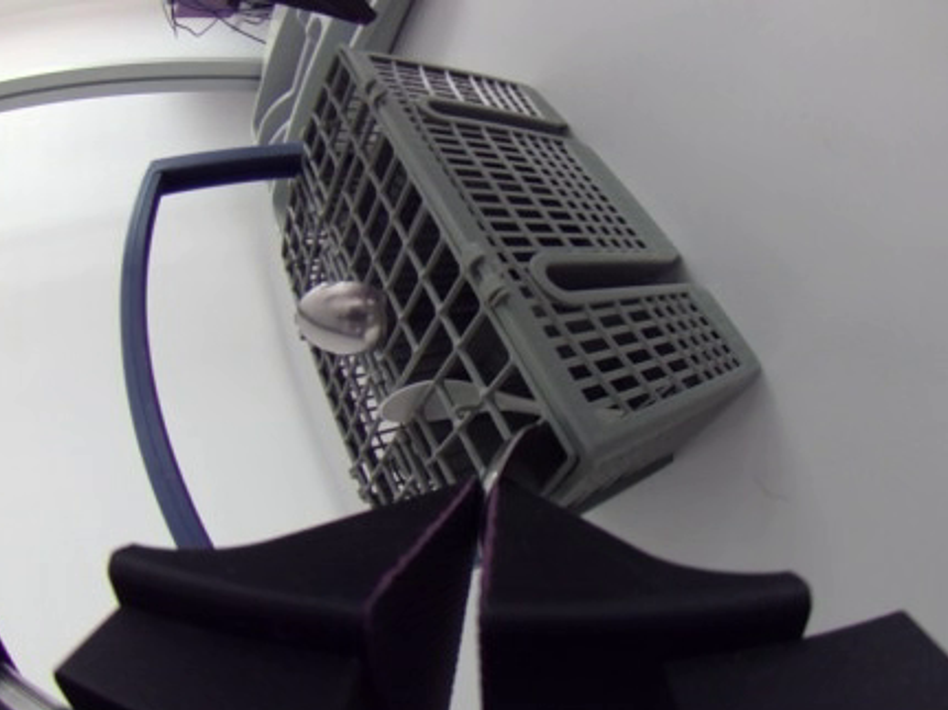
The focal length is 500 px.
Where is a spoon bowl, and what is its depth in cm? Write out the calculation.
Pixel: (335, 315)
Edges: (340, 282), (340, 355)
Apparent size = 355 - 282 = 73 px
Real size ≈ 2.6 cm
Distance from the camera = focal length · real size / apparent size = 500 · 2.6 / 73 = 17.8 cm
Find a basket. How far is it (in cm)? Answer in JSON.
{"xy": [555, 262], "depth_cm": 15.8}
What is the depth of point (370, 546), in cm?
6.5
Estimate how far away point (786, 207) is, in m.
0.173
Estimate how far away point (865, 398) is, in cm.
15.9
